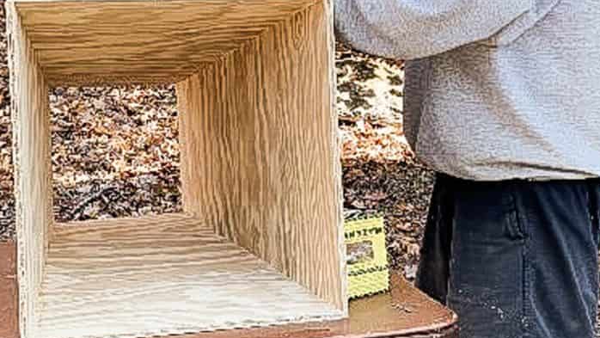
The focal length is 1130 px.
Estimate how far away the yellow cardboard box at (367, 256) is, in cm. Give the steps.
Opposite edges: (364, 214), (369, 296)
Physical size ≈ 13.1 cm
Apparent size = sqrt((369 - 364)^2 + (296 - 214)^2) = 82 px
Distance from the camera = focal length * physical size / apparent size = 1130 * 13.1 / 82 = 180.5 cm
